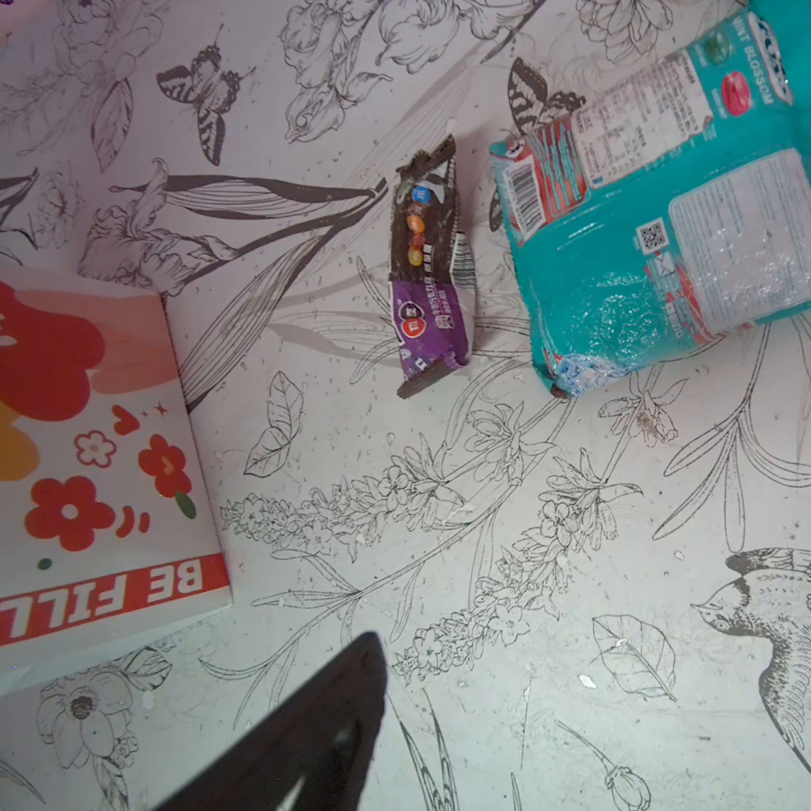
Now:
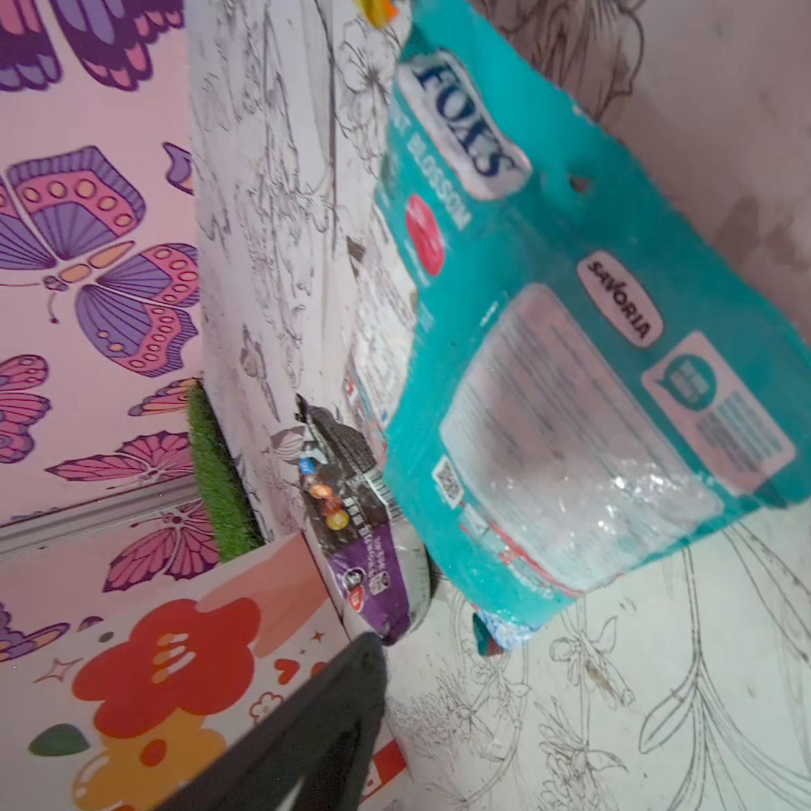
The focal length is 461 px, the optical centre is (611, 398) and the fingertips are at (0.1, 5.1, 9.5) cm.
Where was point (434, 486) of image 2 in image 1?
[631, 237]
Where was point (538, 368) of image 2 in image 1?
[783, 187]
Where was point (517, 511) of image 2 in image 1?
[710, 263]
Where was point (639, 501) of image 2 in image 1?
[800, 272]
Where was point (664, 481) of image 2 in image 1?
out of view
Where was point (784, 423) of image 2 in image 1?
out of view
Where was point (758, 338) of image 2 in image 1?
out of view
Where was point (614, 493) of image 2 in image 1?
[791, 263]
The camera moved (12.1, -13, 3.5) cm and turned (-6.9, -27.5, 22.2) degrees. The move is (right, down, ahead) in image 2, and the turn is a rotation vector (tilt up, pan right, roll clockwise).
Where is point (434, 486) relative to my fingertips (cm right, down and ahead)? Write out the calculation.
Same point in image 1: (631, 237)
Lens distortion: small
Corrected for the turn = (631, 237) rotated by (6.9, 27.5, -22.2) degrees = (787, 107)
Parallax in y = 107 - 486 = -379 px
Pixels from centre = 107 - 398 = -291 px
Depth = (focal length × move down - pixels from centre × move ahead) / parallax = (461 × (-13) - (-291) × 3.5) / (-379) = (-5993 - (-1018.5)) / (-379) = -4974.5 / (-379) = 13.1 cm
Right of the camera ≈ -5.0 cm
Down from the camera ≈ 2.3 cm
Offset = (right, down, depth) - fingertips = (-5.0, 2.3, 13.1) - (0.1, 5.1, 9.5) = (-5.1, -2.8, 3.6) cm
If I closed now, would that point be between the fingertips? no
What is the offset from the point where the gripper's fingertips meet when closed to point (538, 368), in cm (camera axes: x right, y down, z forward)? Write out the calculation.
Same point in image 1: (783, 187)
Lens distortion: small
Corrected for the turn = (783, 187) rotated by (6.9, 27.5, -22.2) degrees = (977, -98)
Parallax in y = -98 - 368 = -466 px
Pixels from centre = -98 - 398 = -496 px
Depth = (focal length × move down - pixels from centre × move ahead) / parallax = (461 × (-13) - (-496) × 3.5) / (-466) = (-5993 - (-1736)) / (-466) = -4257 / (-466) = 9.1 cm
Right of the camera = (x - centre x) × depth / focal length = (538 - 611) × 9.1 / 461 = -1.4 cm
Down from the camera = (y - centre y) × depth / focal length = (368 - 398) × 9.1 / 461 = -0.6 cm
Offset = (right, down, depth) - fingertips = (-1.4, -0.6, 9.1) - (0.1, 5.1, 9.5) = (-1.5, -5.7, -0.4) cm
If I closed now, would that point be between the fingertips? no
